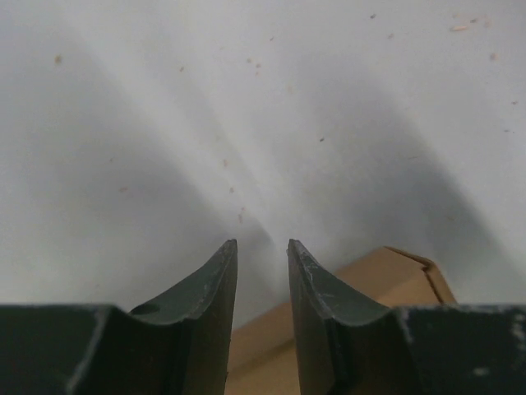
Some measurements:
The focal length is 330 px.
<question>Distance, please: fingertips to the box at (395, 277). Answer in a sentence.</question>
<answer>Measured at the fingertips, my distance to the box at (395, 277) is 61 mm.</answer>
